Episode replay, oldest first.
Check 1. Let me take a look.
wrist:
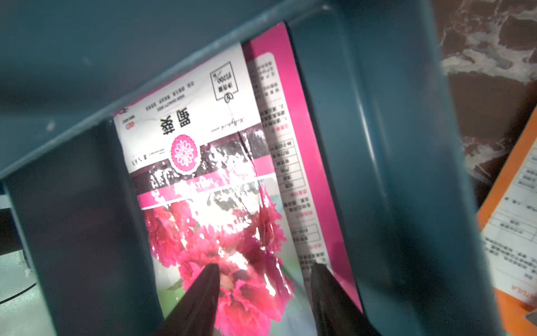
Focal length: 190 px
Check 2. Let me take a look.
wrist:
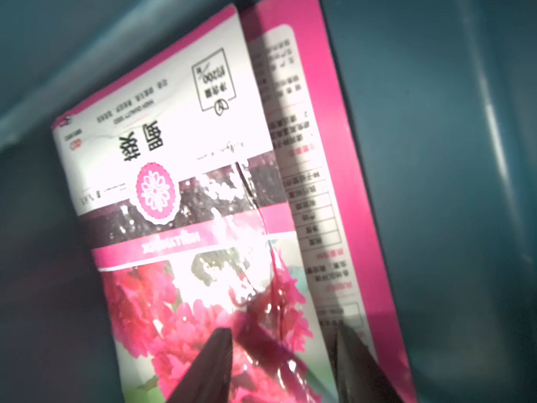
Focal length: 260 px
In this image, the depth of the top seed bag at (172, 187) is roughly ten centimetres.
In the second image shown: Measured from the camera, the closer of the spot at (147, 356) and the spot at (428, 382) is the spot at (428, 382).
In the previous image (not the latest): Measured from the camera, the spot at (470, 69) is fourteen centimetres away.
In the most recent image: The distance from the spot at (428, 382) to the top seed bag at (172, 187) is eleven centimetres.
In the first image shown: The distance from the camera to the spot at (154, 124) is thirteen centimetres.
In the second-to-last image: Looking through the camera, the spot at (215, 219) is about twelve centimetres away.
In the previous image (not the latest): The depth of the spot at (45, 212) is ten centimetres.
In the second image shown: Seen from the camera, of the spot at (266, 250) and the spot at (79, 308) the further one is the spot at (79, 308).
